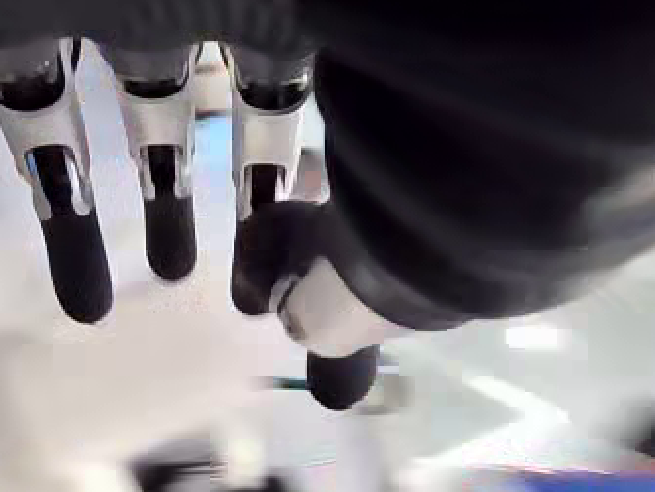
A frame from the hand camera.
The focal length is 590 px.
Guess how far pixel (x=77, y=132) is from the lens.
13.1 cm.
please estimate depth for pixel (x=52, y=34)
7.6 cm.
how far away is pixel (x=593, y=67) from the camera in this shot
4.6 cm.
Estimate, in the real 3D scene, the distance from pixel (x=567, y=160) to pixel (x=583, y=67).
0.7 cm.
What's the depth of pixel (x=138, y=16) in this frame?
7.4 cm.
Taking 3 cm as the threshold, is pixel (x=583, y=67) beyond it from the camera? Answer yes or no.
Yes.
